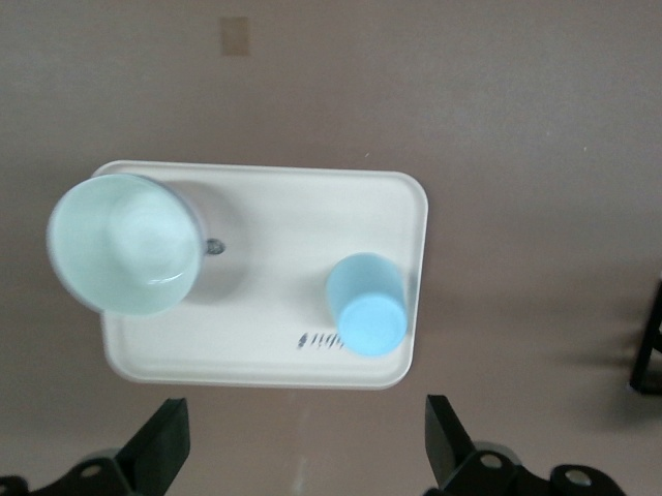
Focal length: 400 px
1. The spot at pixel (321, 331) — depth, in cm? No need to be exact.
40
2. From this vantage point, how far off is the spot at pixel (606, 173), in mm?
369
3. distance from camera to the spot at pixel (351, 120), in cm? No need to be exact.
35
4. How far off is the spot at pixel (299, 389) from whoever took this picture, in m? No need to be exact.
0.42
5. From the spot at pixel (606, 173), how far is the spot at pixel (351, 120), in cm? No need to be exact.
24
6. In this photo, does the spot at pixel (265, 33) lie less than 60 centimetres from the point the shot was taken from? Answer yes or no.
Yes
